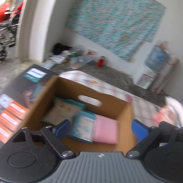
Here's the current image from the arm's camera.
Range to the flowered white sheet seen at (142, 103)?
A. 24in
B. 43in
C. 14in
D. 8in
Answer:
A
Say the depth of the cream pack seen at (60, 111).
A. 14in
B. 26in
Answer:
A
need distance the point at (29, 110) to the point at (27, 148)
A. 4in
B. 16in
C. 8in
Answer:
C
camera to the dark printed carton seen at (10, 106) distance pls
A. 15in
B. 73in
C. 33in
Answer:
A
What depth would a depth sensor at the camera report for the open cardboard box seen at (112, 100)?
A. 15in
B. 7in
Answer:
A
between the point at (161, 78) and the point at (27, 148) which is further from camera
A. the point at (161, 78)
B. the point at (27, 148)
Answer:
A
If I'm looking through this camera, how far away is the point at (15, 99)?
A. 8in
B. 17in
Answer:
B
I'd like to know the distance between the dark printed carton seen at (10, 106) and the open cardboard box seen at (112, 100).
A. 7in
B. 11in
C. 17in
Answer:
C
